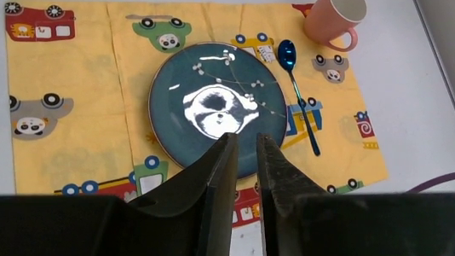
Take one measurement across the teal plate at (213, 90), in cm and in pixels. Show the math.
Physical size ≈ 21.1 cm
Edges: (150, 95), (286, 121)
Size in the image = √((286 - 150)² + (121 - 95)²) = 138 px
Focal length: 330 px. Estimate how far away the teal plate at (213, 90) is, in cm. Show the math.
Distance from the camera = focal length · physical size / size in the image = 330 · 21.1 / 138 = 50.5 cm
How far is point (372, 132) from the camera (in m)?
0.633
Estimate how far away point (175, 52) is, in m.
0.491
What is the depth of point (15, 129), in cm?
39.9
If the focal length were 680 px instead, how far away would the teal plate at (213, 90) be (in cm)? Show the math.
Distance from the camera = focal length · physical size / size in the image = 680 · 21.1 / 138 = 104.0 cm
